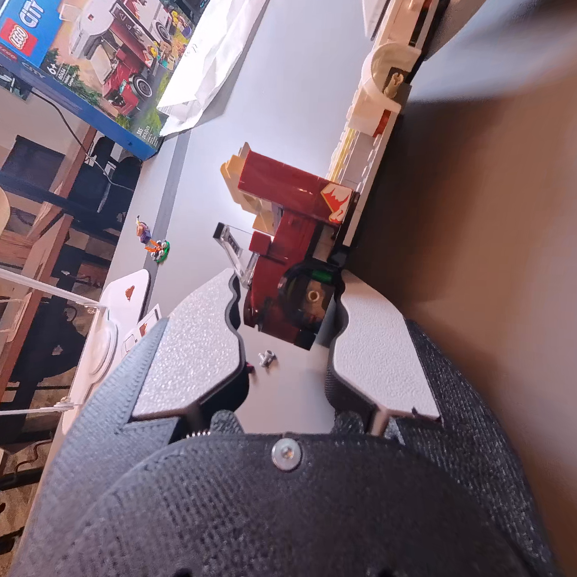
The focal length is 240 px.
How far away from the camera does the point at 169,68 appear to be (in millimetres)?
463

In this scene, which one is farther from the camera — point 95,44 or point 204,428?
point 95,44

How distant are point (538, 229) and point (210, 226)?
265 mm

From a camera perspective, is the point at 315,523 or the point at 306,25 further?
the point at 306,25

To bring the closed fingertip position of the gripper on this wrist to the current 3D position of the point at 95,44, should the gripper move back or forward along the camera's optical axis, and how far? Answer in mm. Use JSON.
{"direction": "forward", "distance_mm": 244}

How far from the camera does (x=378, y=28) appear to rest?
0.13 m

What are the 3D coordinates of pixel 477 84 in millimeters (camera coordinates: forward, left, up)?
(142, -111, 119)

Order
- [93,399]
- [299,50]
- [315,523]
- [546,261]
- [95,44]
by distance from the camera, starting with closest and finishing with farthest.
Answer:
[315,523]
[93,399]
[546,261]
[299,50]
[95,44]

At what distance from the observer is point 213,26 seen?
15.37 inches

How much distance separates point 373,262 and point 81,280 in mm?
1625

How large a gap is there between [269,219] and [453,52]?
170mm

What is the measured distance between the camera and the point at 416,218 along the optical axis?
0.14 m

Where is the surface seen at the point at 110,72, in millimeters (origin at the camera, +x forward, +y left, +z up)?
(408, 300, 363)

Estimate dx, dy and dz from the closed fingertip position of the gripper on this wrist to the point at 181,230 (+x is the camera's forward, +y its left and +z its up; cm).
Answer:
(17.3, 14.0, 6.7)

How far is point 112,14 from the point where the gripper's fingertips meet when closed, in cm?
57.9

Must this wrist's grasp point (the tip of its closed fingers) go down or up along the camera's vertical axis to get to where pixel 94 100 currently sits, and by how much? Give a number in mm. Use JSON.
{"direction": "up", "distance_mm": 304}

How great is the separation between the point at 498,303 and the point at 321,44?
303 mm

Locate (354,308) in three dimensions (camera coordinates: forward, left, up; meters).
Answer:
(0.097, -0.026, -0.008)

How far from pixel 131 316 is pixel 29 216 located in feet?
11.97

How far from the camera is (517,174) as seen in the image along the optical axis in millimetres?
118

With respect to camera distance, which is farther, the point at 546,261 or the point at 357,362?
the point at 546,261

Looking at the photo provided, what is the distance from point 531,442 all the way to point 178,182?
44.1 centimetres

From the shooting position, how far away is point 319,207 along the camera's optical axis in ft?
0.35

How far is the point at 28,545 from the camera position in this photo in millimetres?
42

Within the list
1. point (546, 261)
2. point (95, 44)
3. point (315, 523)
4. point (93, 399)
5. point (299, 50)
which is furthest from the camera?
point (95, 44)

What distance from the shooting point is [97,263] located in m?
1.60

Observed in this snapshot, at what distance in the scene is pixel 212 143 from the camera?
13.43 inches
